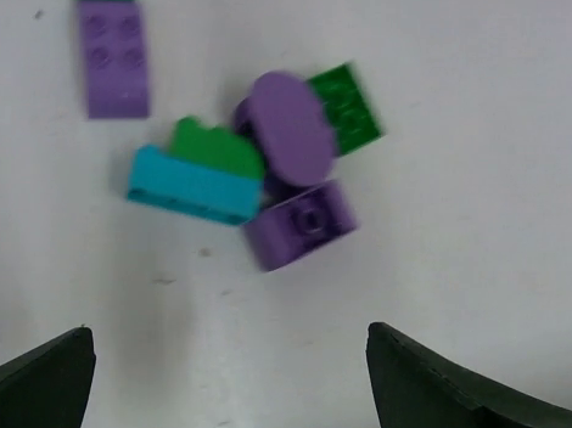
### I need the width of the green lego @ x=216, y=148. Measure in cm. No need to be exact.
2

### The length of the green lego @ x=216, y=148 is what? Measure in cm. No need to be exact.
5

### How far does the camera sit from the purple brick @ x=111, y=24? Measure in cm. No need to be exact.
24

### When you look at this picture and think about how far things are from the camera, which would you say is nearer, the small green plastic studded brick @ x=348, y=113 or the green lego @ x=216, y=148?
green lego

